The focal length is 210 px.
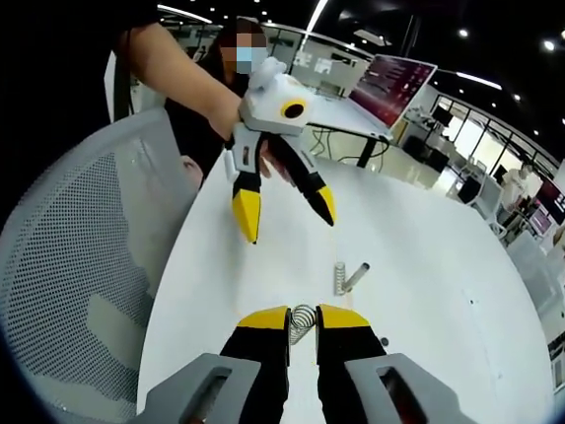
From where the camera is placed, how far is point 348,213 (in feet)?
1.392

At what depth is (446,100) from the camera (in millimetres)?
3955

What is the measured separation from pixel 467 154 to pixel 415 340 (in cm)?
627.1

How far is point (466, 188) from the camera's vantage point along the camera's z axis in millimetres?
3185

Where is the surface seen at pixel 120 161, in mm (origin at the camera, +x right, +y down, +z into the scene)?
(-199, -62, 193)

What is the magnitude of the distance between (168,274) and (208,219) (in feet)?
0.384

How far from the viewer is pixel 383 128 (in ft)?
1.517

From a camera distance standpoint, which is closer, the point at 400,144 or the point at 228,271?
the point at 228,271

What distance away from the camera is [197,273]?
0.803ft

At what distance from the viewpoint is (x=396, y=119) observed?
0.418 meters

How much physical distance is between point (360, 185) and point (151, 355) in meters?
0.570

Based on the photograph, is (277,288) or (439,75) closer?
(277,288)

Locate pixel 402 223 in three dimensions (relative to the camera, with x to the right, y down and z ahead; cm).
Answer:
(29.3, 2.7, 45.1)

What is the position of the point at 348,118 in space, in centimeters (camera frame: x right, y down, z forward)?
(17.0, -24.6, 49.1)

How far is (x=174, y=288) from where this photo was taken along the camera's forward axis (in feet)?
0.720

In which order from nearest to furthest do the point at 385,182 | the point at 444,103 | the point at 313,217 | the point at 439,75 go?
1. the point at 313,217
2. the point at 385,182
3. the point at 439,75
4. the point at 444,103

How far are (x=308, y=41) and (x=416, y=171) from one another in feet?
14.065

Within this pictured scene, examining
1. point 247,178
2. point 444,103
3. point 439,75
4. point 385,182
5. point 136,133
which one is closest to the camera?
point 247,178

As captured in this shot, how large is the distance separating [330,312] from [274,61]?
0.762 ft

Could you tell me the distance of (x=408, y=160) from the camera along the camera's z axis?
396.6cm

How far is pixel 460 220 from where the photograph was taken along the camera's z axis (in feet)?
1.918

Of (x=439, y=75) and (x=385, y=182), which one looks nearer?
(x=385, y=182)

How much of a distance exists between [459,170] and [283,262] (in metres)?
5.955
